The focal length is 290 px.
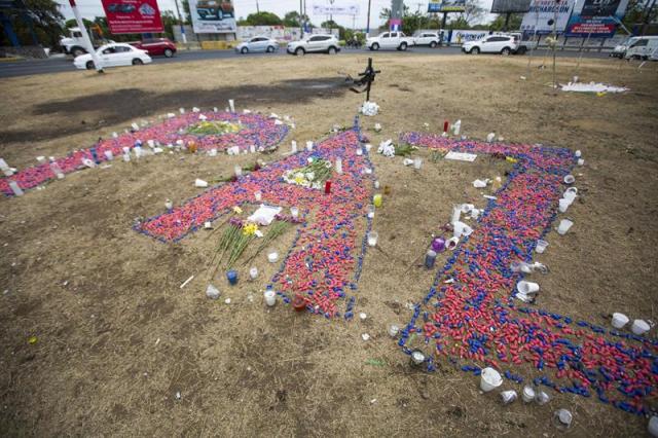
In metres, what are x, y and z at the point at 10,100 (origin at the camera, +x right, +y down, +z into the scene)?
(-12.01, -4.48, 11.08)

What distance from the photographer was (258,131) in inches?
295

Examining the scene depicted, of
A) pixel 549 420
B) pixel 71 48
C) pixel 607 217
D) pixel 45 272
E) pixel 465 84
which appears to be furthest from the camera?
pixel 71 48

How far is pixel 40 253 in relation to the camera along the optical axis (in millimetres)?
3707

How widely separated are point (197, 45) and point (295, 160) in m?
39.0

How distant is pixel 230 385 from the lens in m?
2.34

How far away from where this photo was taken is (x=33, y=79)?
14.8 m

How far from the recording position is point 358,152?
19.7ft

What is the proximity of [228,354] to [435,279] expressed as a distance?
7.30 ft

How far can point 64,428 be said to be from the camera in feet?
6.92

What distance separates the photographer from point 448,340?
2.64 meters

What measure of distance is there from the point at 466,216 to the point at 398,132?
12.1 ft

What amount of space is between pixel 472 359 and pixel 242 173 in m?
4.59

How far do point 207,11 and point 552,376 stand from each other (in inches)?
1772

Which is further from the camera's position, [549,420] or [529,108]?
[529,108]

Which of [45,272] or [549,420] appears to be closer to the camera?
[549,420]

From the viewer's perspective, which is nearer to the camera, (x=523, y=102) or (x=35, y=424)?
(x=35, y=424)

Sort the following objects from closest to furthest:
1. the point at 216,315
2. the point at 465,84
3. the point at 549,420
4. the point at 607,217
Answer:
the point at 549,420 → the point at 216,315 → the point at 607,217 → the point at 465,84

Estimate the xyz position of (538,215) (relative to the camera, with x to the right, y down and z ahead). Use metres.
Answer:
(3.00, -0.05, 4.21)

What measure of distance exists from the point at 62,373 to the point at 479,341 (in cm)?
357

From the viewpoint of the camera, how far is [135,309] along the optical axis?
2955 mm

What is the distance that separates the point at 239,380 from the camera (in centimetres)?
236

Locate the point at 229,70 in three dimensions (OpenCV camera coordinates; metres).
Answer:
(-5.48, -8.20, 16.20)
